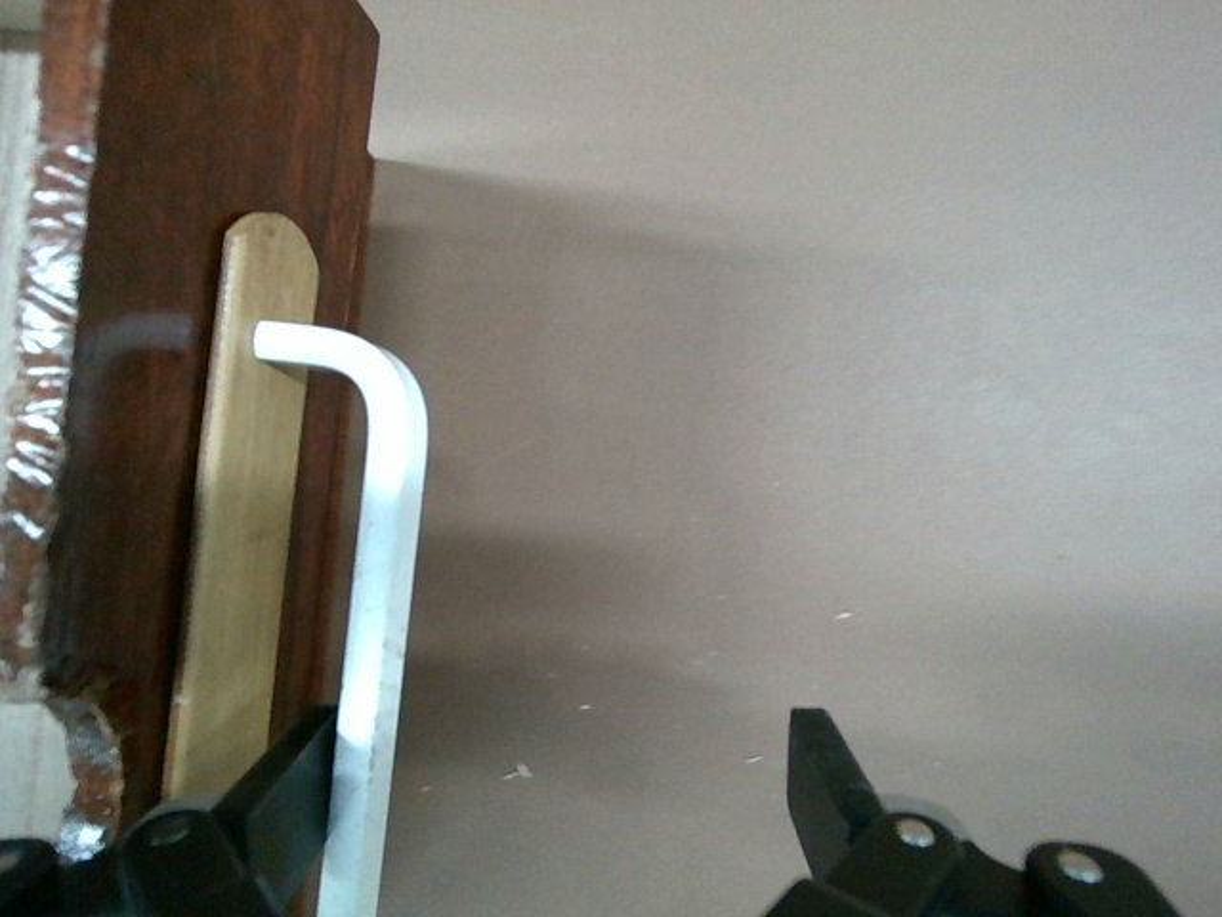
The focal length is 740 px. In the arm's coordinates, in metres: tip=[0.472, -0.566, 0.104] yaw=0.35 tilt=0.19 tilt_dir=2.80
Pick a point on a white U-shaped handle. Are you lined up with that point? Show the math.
White U-shaped handle: at (392, 491)
Going straight down, the gripper lands at: (634, 643)
Gap right in the picture ~ -0.025 m
Gap up in the picture ~ 0.057 m
Picture right, in the arm's axes = (cos(yaw), sin(yaw)) = (cos(0.35), sin(0.35)) = (0.939, 0.343)
Picture up, in the arm's axes = (-sin(yaw), cos(yaw)) = (-0.343, 0.939)
Move = gap right * picture right + gap up * picture up = -0.025 * (0.939, 0.343) + 0.057 * (-0.343, 0.939) = (-0.043, 0.045) m
New position = tip + move = (0.472, -0.566) + (-0.043, 0.045) = (0.429, -0.521) m
Length of the move = sqrt((-0.043)**2 + 0.045**2) = 0.062 m
Lined up (within 0.02 m)? 0.062 >= 0.02, so no
